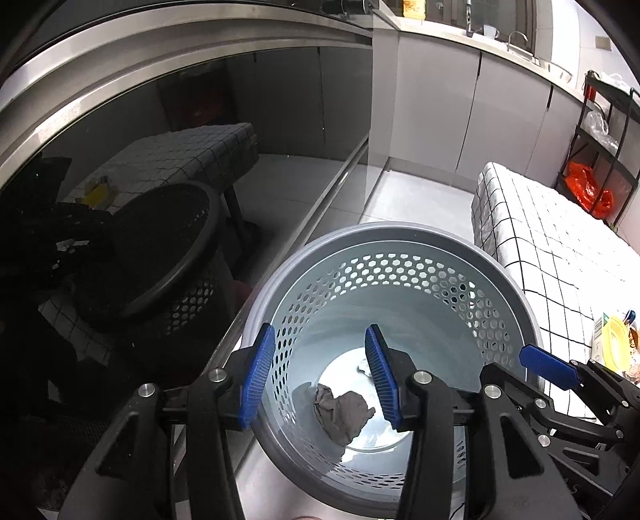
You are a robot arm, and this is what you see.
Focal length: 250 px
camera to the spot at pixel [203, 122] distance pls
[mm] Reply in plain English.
The camera sees the spot at pixel [203, 122] at a depth of 143mm.
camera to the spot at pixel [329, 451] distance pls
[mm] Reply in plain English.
The camera sees the spot at pixel [329, 451] at a depth of 290mm.
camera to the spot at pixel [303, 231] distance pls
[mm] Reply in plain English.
The camera sees the spot at pixel [303, 231] at a depth of 381mm.
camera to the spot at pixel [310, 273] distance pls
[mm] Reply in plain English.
The camera sees the spot at pixel [310, 273] at a depth of 237mm.
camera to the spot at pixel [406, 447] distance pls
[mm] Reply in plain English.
The camera sees the spot at pixel [406, 447] at a depth of 295mm.
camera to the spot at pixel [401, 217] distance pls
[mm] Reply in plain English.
The camera sees the spot at pixel [401, 217] at a depth of 943mm.
